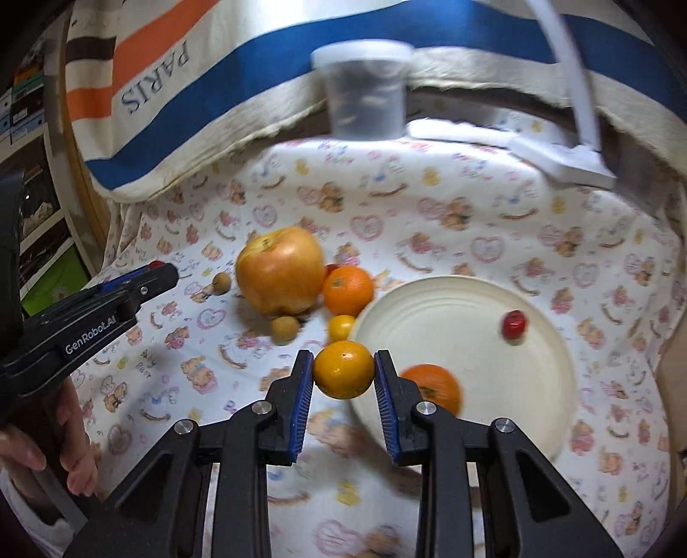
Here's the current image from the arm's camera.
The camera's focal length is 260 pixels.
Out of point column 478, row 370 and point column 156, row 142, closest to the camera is point column 478, row 370.
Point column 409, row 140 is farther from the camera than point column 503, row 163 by 41 mm.
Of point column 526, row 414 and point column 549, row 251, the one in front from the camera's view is point column 526, row 414.
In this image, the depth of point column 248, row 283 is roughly 211 mm.
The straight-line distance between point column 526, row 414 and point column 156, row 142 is 490 mm.
